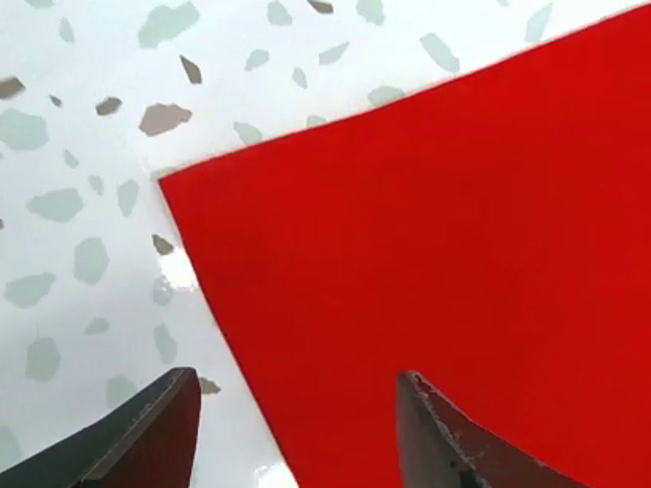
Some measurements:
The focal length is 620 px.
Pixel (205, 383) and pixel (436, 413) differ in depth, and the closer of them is pixel (436, 413).
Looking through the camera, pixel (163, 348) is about 25.4cm away.
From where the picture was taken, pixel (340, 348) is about 25.5cm away.
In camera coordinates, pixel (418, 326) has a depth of 25.5cm.
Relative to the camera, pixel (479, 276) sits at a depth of 25.5cm.
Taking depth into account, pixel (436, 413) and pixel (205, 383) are 16.3cm apart.
